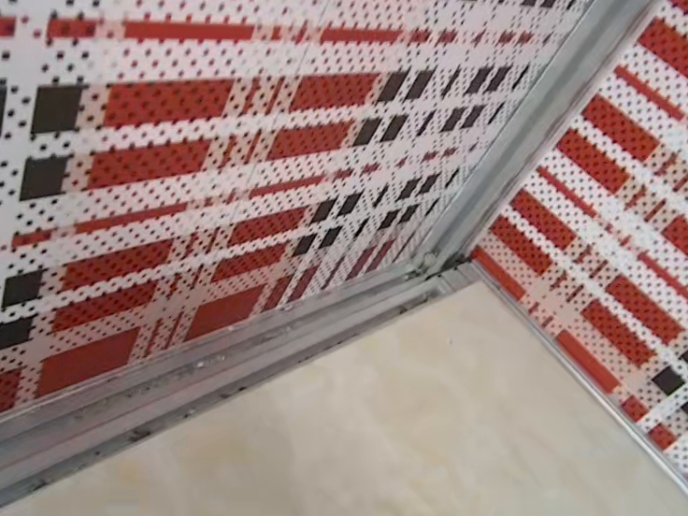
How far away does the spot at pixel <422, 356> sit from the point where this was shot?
Approximately 50.8 cm.

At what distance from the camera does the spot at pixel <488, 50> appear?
Roughly 45.8 cm from the viewpoint.

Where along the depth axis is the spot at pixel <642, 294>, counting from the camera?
The camera is 59.2 cm from the spot at pixel <642, 294>.

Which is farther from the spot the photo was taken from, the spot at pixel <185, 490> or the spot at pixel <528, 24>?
The spot at pixel <528, 24> is the farther one.

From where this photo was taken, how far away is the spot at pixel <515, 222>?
64.5 cm, roughly.

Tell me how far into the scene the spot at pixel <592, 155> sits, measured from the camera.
The camera is 58.7 cm from the spot at pixel <592, 155>.

